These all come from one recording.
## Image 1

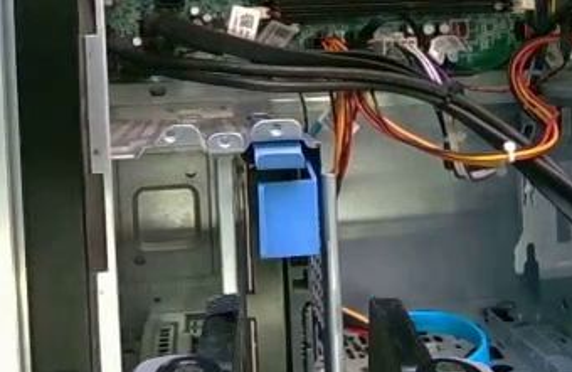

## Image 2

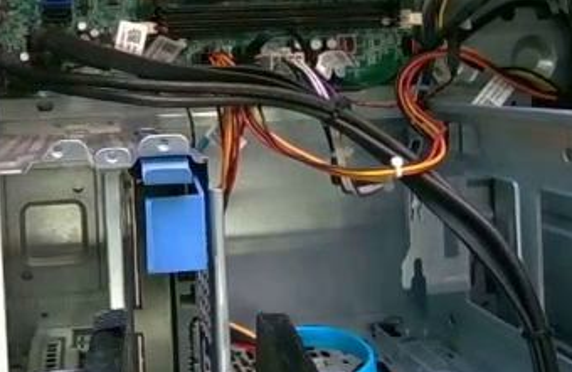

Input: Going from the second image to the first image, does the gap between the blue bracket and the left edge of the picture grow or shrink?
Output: Grow.
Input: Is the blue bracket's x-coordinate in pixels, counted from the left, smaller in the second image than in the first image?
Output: Yes.
